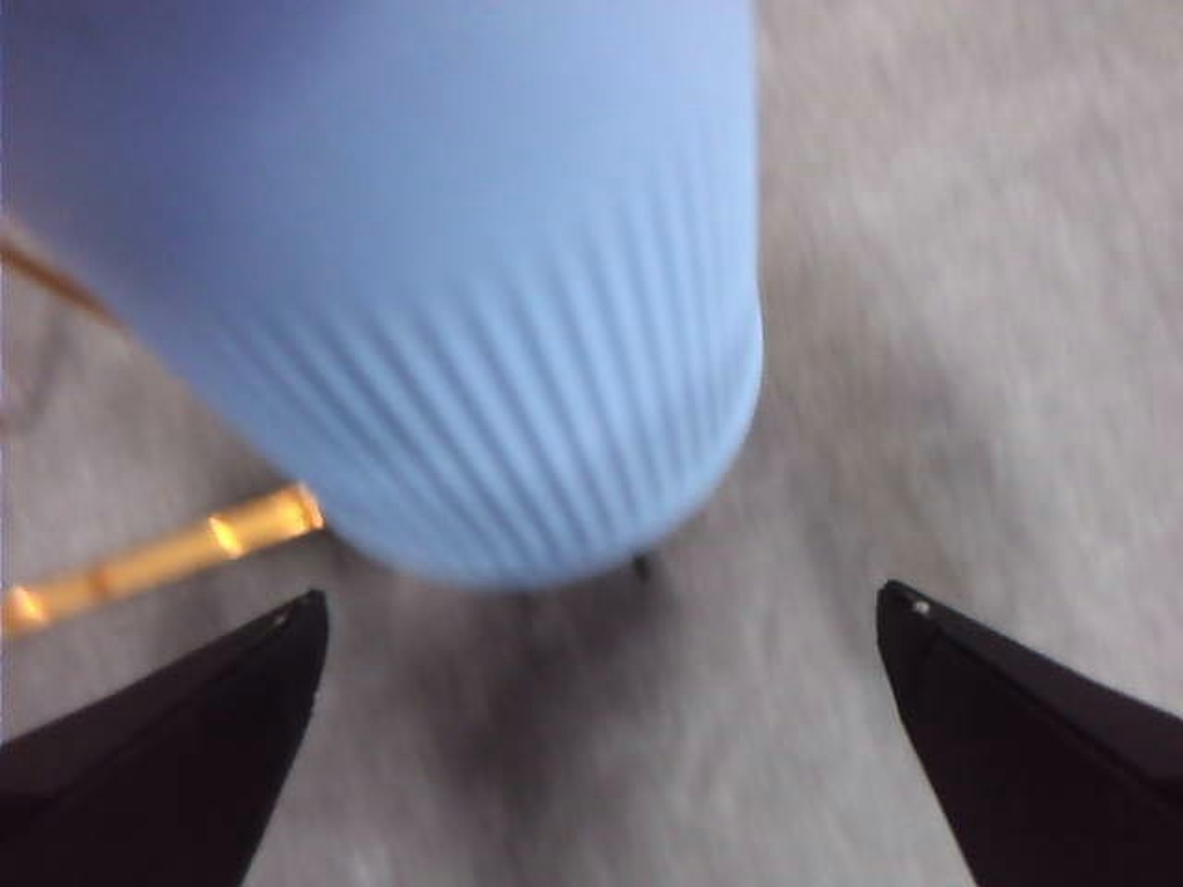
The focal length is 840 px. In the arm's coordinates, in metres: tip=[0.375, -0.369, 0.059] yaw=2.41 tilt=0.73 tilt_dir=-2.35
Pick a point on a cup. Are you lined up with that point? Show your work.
Cup: pixel (426, 278)
Going straight down, the gripper lands at: (597, 645)
Error right in the picture ~ -0.018 m
Error up in the picture ~ 0.015 m
Picture right, in the arm's axes = (cos(yaw), sin(yaw)) = (cos(2.41), sin(2.41)) = (-0.744, 0.668)
Picture up, in the arm's axes = (-sin(yaw), cos(yaw)) = (-0.668, -0.744)
Move = error right * picture right + error up * picture up = -0.018 * (-0.744, 0.668) + 0.015 * (-0.668, -0.744) = (0.003, -0.023) m
Goal = tip + move = (0.375, -0.369) + (0.003, -0.023) = (0.378, -0.392) m
Length of the move = sqrt(0.003**2 + (-0.023)**2) = 0.023 m
Lined up (within 0.02 m)? 0.023 >= 0.02, so no
